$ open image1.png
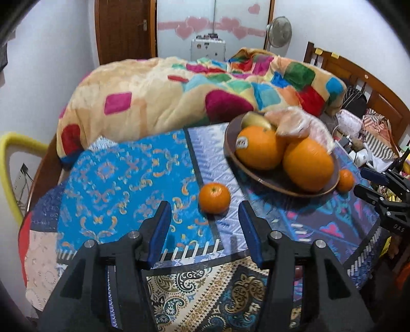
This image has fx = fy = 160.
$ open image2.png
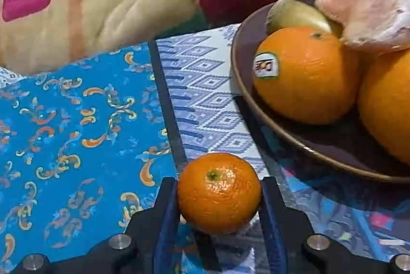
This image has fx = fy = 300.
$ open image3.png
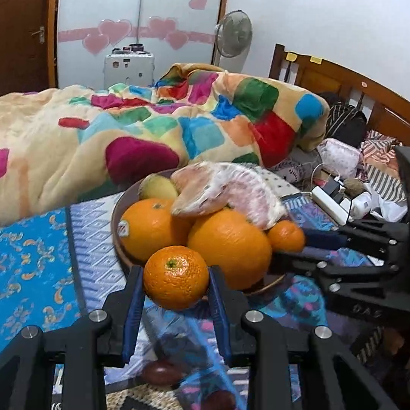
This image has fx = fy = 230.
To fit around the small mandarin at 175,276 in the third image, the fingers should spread 3.2 centimetres.
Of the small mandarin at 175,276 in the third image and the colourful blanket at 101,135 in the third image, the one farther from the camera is the colourful blanket.
